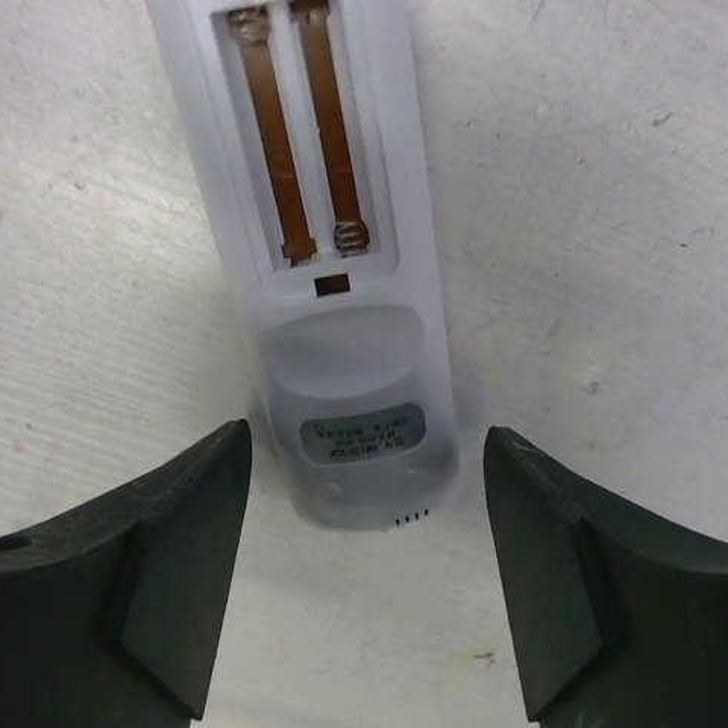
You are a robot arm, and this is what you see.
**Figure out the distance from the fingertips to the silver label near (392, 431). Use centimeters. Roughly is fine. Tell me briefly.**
From the fingertips, the distance to the silver label near (392, 431) comes to 2 cm.

